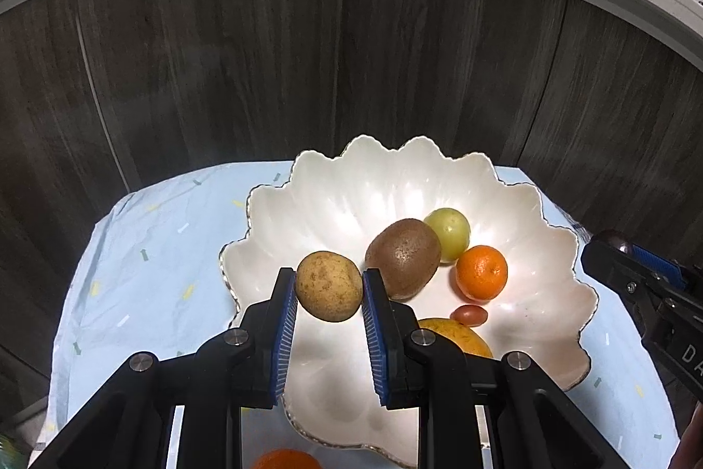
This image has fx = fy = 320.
How far does the camera sit from the white scalloped bowl? 261 mm.
For my lab report, what is the width of the tan speckled round fruit? 23 mm.
How far is the tan speckled round fruit from where the picture was taken? 105 mm.
Using depth, how far is the tan speckled round fruit @ x=329, y=293 from the white scalloped bowl @ x=530, y=207? 248 mm.
